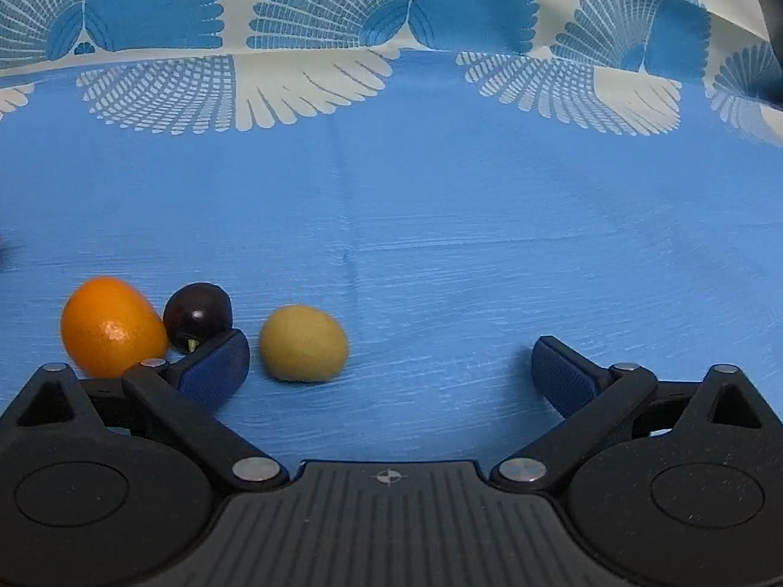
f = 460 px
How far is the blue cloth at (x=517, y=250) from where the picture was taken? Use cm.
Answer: 19.7 cm
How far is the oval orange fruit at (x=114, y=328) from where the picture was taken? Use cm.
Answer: 11.5 cm
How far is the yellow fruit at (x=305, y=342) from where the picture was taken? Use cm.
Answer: 13.2 cm
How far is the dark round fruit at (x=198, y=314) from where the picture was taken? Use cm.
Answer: 12.6 cm
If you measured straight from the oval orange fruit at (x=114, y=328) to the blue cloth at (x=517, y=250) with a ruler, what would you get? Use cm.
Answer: 16.2 cm
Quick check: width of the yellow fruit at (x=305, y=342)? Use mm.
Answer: 28 mm
